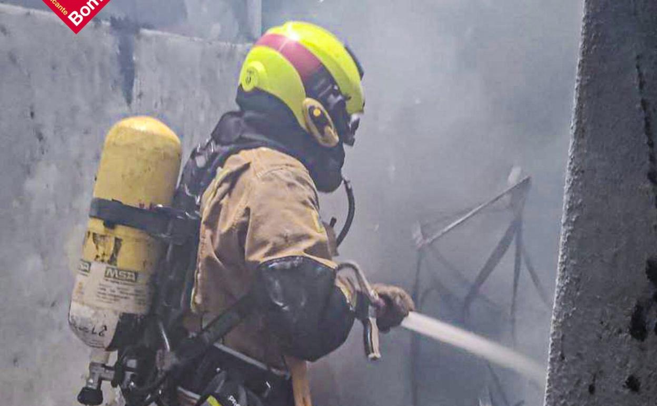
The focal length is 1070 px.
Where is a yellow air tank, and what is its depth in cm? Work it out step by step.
Pixel: (119, 244)
Edges: (98, 347), (149, 118)
Apparent size = √((149 - 98)² + (347 - 118)²) = 235 px
Physical size ≈ 49.8 cm
Depth = focal length × physical size / apparent size = 1070 × 49.8 / 235 = 226.7 cm
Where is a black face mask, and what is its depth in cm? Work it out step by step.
Pixel: (328, 169)
Edges: (320, 191), (339, 143)
Apparent size = √((339 - 320)² + (191 - 143)²) = 52 px
Physical size ≈ 11.5 cm
Depth = focal length × physical size / apparent size = 1070 × 11.5 / 52 = 236.6 cm
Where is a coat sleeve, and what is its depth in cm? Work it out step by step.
Pixel: (296, 267)
Edges: (270, 170), (318, 357)
Apparent size = √((318 - 270)² + (357 - 170)²) = 193 px
Physical size ≈ 38.6 cm
Depth = focal length × physical size / apparent size = 1070 × 38.6 / 193 = 214.0 cm
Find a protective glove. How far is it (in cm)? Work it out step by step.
Pixel: (392, 306)
Edges: (389, 329), (392, 286)
Apparent size = √((392 - 389)² + (329 - 286)²) = 43 px
Physical size ≈ 9.7 cm
Depth = focal length × physical size / apparent size = 1070 × 9.7 / 43 = 241.4 cm
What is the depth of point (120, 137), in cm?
227.9
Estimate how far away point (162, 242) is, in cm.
229.9
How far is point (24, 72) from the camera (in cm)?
250.1
